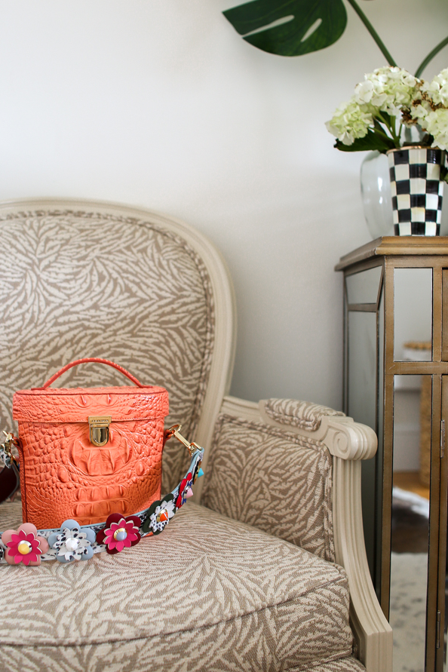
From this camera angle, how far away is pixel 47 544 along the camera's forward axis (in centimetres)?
81

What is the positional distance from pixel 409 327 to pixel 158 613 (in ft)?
2.19

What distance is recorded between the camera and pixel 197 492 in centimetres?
122

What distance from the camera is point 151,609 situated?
703 mm

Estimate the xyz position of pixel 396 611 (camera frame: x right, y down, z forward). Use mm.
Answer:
(321, 515, 1034)

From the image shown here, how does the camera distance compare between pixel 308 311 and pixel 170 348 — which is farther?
pixel 308 311

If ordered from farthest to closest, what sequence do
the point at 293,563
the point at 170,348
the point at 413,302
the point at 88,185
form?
the point at 88,185
the point at 170,348
the point at 413,302
the point at 293,563

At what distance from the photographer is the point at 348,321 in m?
1.41

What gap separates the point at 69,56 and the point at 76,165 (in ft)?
0.97

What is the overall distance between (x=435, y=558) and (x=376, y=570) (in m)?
0.12

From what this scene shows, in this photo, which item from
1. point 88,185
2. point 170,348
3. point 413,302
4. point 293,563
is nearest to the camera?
point 293,563

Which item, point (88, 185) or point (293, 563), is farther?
point (88, 185)

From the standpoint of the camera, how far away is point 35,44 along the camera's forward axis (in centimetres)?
143

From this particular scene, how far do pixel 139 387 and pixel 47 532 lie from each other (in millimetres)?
304

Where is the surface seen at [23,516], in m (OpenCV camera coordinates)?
(-0.35, 0.32, 0.94)

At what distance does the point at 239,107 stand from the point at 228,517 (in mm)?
1076

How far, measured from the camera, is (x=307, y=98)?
59.0 inches

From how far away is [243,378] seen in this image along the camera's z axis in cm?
152

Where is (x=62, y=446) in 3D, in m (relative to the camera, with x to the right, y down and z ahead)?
(-0.27, 0.18, 0.88)

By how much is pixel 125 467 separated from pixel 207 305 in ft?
1.62

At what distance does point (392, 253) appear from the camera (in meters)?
1.03

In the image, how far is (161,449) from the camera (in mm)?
993
